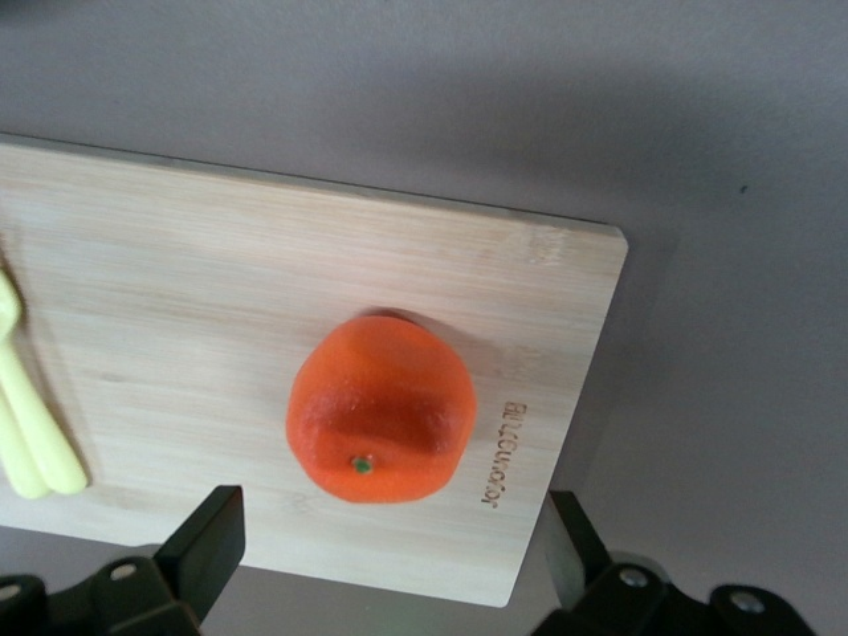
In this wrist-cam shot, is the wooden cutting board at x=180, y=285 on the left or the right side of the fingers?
left
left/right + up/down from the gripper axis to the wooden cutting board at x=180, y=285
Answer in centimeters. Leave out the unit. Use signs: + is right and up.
[-9.7, 7.3]
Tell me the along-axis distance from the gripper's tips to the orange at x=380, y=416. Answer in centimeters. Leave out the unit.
1.8
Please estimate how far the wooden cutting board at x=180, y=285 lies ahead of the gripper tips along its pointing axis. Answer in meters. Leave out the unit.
0.065
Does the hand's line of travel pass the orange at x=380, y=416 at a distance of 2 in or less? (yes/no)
Yes
